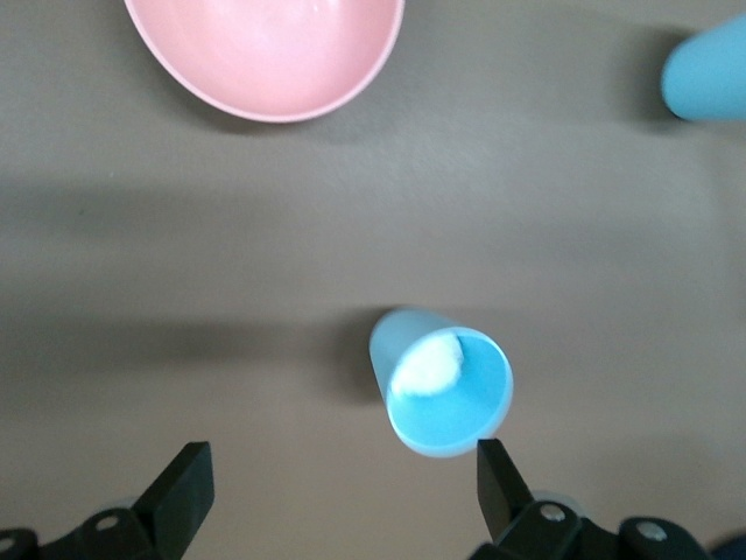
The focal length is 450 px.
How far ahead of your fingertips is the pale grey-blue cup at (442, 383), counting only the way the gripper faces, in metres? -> 0.149 metres
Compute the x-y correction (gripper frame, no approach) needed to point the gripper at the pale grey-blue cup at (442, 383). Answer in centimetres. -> 5.9 centimetres to the right, then 2.9 centimetres down
